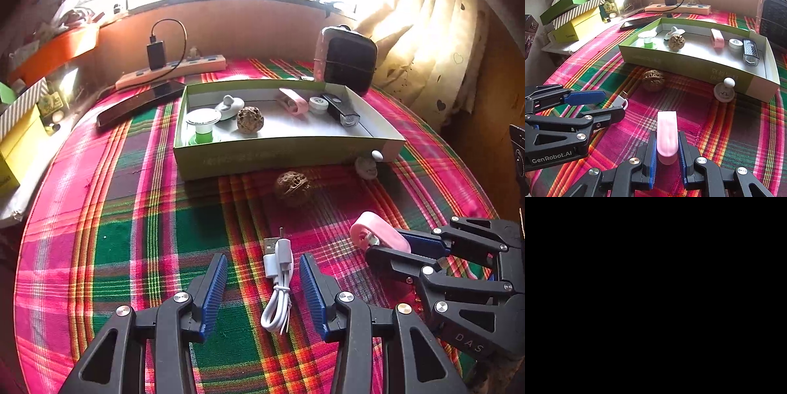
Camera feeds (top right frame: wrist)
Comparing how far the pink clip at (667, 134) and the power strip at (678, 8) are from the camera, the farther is the power strip.
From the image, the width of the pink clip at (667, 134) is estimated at 1.8 cm.
